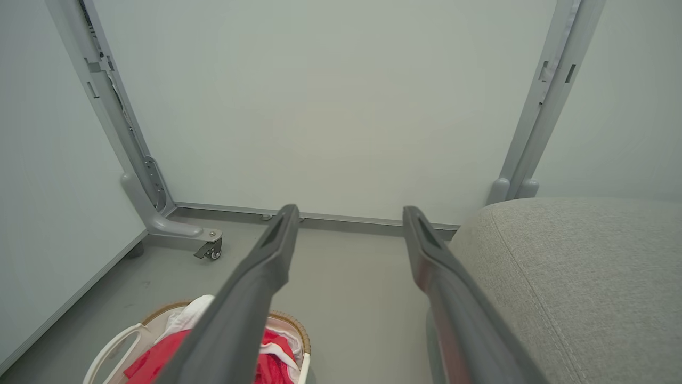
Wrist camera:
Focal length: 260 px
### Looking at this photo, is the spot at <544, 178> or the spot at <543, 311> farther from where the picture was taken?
spot at <544, 178>

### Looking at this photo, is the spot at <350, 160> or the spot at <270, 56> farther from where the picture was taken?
spot at <350, 160>

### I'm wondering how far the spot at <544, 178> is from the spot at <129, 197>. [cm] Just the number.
104.2

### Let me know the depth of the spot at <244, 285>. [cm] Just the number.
7.3

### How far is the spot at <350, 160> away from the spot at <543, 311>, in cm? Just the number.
50.1

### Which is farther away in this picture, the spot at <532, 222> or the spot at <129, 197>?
spot at <129, 197>

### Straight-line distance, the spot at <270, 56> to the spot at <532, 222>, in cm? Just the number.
57.3

